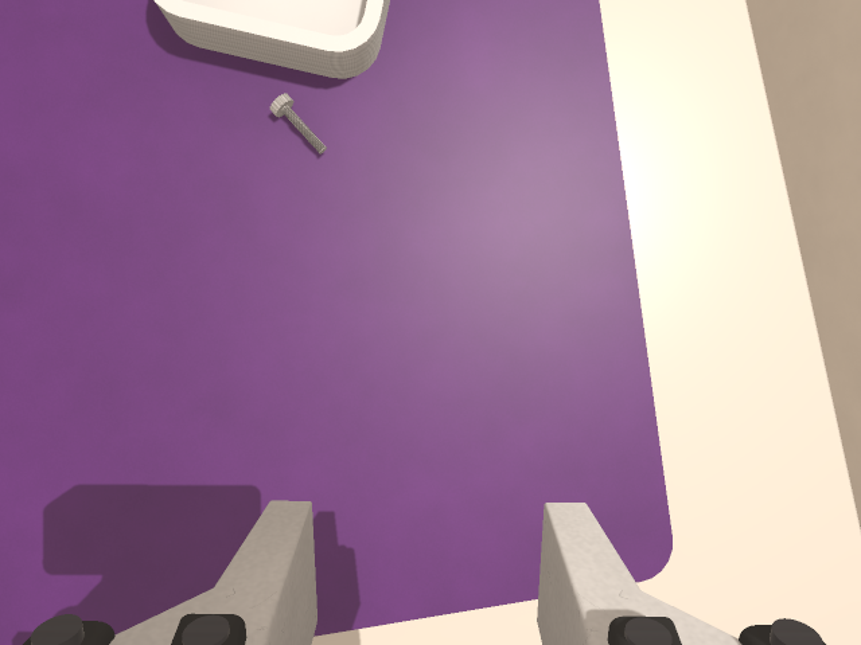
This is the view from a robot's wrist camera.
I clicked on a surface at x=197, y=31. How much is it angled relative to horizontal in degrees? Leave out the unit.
90
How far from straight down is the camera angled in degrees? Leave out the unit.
5
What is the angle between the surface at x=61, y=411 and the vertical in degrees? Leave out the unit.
90
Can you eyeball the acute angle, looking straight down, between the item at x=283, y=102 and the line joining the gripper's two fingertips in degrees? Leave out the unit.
47
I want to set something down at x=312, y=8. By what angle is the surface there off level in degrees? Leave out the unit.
0
